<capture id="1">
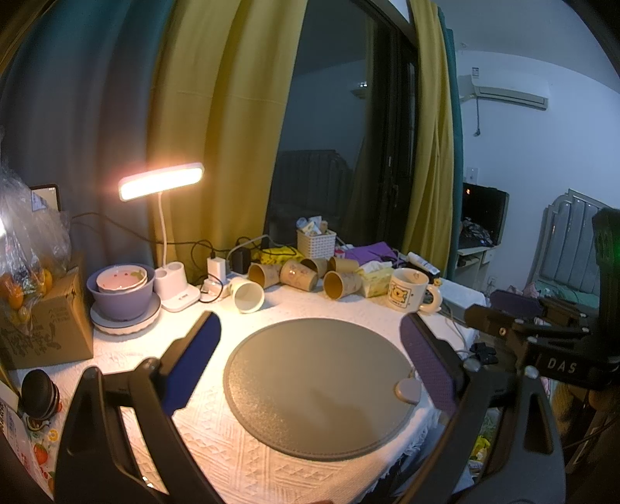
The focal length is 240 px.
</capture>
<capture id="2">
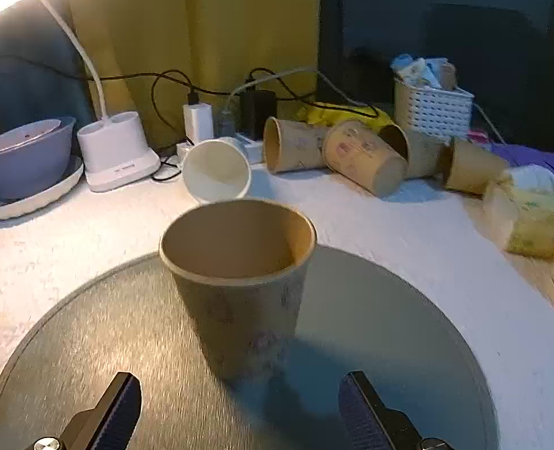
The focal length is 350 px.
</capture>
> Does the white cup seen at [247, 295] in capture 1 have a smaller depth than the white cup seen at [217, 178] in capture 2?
No
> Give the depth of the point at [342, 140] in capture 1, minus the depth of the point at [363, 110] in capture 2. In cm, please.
70.1 centimetres
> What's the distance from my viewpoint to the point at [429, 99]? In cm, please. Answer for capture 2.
About 43.0 centimetres
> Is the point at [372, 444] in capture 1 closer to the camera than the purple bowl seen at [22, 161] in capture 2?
Yes
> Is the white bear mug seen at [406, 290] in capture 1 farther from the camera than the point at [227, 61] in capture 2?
Yes
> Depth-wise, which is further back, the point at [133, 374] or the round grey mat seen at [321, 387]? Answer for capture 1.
The round grey mat seen at [321, 387]
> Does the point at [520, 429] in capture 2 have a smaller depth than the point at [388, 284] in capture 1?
Yes
